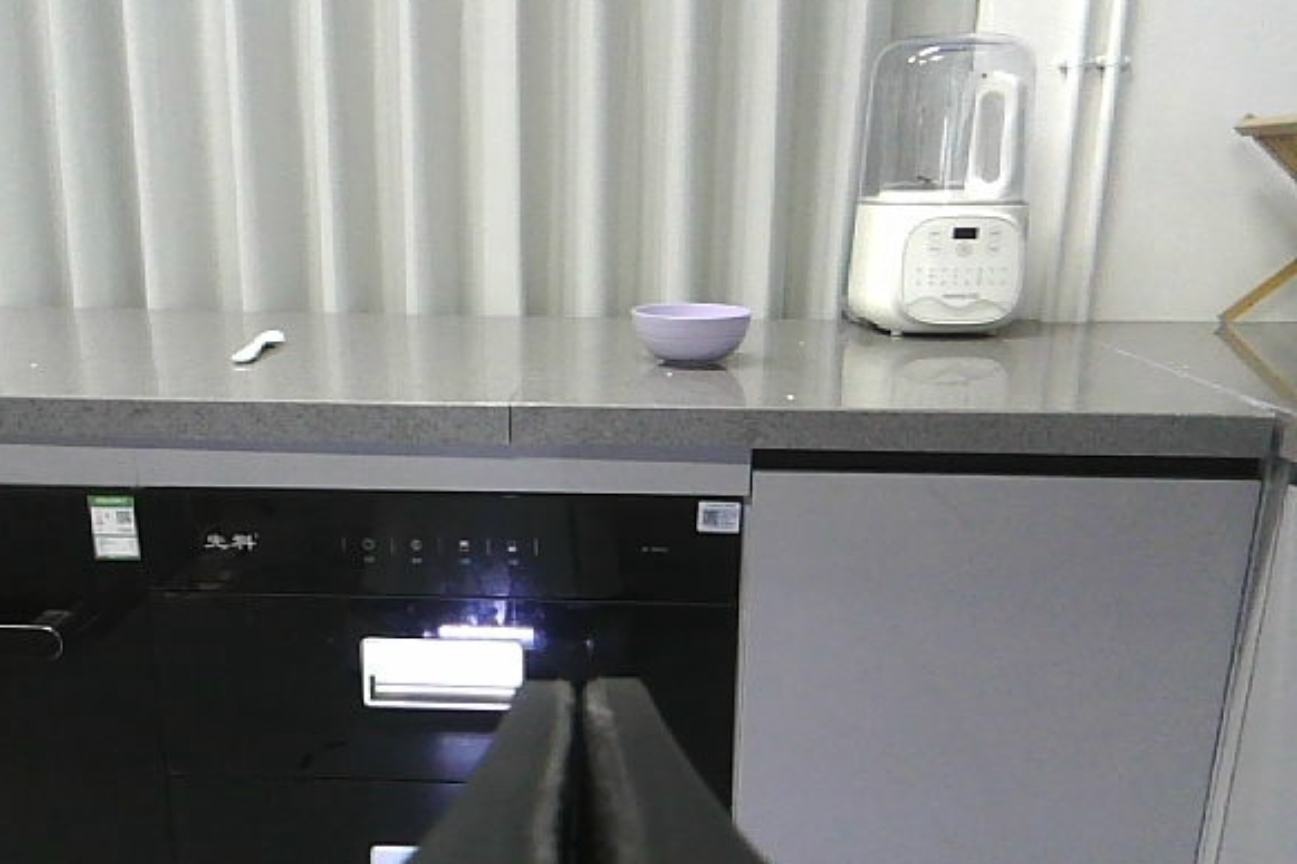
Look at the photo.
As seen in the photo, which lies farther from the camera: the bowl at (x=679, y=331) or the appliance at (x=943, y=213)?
the appliance
